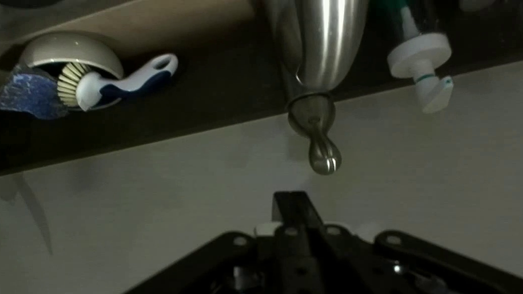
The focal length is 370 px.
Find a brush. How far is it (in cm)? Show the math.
Position in the image: (83, 86)
Edges: (57, 88), (169, 78)
Size in pixels = sqrt((169 - 57)**2 + (88 - 78)**2) = 112 px
Physical size ~ 13.9 cm
Depth = focal length * physical size / size in pixels = 370 * 13.9 / 112 = 45.9 cm
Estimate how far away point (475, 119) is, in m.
0.45
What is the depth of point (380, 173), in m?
0.48
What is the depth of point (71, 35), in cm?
43.6
